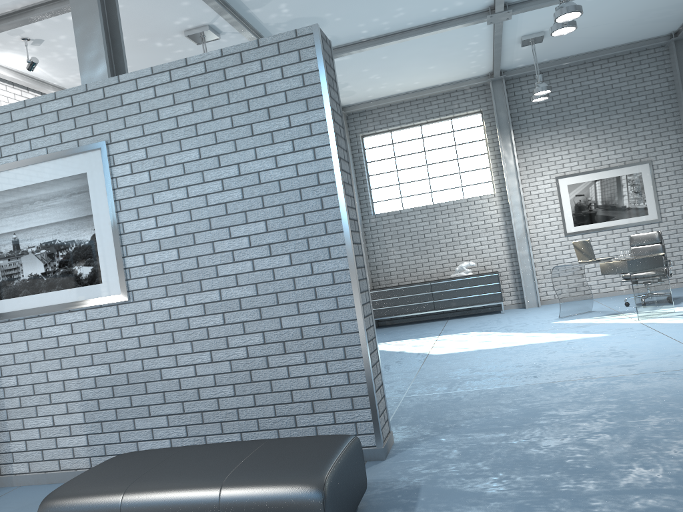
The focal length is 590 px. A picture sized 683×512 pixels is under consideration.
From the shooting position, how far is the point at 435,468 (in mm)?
3058

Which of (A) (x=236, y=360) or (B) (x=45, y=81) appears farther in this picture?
(B) (x=45, y=81)

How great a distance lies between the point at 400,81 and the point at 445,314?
4.06 meters

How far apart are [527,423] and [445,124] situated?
25.6 ft

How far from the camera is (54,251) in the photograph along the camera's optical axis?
381 cm

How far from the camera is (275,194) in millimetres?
3452

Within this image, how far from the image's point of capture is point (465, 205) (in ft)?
33.9

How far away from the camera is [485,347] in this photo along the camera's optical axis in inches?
261

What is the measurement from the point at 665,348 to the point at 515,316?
13.0ft

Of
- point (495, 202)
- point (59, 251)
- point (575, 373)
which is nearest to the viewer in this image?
point (59, 251)

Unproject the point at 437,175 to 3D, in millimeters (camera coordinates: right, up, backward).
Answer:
(1733, 1446, -10638)

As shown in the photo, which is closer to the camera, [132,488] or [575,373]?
[132,488]

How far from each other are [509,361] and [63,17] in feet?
18.1

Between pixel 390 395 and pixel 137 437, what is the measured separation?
6.80 feet

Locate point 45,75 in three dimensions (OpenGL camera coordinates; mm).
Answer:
(-3623, 2213, -7228)

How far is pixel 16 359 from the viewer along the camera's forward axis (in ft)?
12.8

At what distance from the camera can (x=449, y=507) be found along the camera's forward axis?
2.56 metres

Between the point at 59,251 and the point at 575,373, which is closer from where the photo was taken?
the point at 59,251

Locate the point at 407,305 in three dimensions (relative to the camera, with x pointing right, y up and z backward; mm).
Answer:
(1117, -834, -10060)

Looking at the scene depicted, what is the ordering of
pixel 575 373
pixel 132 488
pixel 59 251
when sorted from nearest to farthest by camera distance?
pixel 132 488
pixel 59 251
pixel 575 373

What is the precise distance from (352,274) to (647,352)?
10.4 feet

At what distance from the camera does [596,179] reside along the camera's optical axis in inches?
386

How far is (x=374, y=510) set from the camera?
265 centimetres
